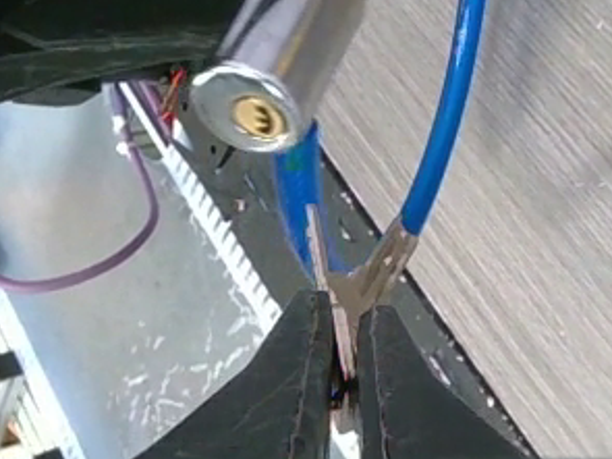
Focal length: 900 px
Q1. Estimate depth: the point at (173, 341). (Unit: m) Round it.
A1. It's roughly 0.69m from the lens.

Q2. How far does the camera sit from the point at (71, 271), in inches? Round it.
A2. 32in from the camera.

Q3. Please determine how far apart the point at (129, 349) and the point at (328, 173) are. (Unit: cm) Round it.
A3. Best guess: 30cm.

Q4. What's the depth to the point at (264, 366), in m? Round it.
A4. Estimated at 0.11m.

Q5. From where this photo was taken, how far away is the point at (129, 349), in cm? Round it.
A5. 75cm.

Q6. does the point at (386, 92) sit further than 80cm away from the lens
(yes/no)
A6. No.

